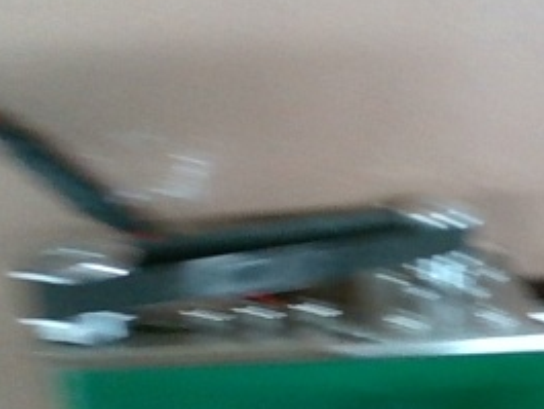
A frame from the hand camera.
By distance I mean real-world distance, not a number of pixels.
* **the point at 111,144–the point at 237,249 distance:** 68 mm
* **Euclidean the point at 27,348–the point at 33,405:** 23 mm
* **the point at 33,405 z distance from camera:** 301 mm
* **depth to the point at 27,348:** 295 mm
